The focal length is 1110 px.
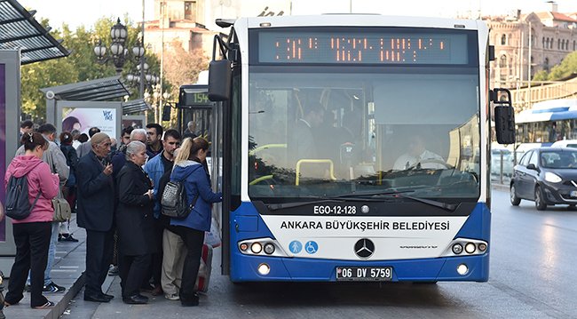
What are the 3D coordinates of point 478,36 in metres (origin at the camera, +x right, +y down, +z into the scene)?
(1.78, -1.15, 10.43)

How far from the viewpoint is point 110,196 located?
10508 mm

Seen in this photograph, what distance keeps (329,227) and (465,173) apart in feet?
4.47

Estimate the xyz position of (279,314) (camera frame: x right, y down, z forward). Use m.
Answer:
(-0.08, 1.41, 10.13)

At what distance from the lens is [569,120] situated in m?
50.7

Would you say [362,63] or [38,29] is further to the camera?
[38,29]

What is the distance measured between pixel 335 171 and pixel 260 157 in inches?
27.5

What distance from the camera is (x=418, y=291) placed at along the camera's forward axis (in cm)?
1184

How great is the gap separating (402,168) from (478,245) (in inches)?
39.3

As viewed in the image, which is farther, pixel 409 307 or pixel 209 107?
pixel 209 107

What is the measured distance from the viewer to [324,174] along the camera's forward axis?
33.1ft

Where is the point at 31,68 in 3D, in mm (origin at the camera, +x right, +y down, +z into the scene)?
(-12916, -4551, 55906)

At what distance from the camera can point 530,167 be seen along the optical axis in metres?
27.5

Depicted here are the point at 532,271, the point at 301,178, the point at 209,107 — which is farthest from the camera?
the point at 209,107

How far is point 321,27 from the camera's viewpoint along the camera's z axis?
10.4 meters

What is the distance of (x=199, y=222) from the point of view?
1042cm

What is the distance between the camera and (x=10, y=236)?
11031mm

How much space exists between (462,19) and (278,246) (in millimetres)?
2684

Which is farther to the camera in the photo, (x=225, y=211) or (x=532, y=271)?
(x=532, y=271)

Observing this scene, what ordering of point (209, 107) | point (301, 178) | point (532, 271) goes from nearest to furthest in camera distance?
1. point (301, 178)
2. point (532, 271)
3. point (209, 107)

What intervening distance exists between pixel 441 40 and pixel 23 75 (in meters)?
46.5

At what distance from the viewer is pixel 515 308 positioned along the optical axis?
10.5 m

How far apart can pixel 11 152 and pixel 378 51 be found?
3692mm
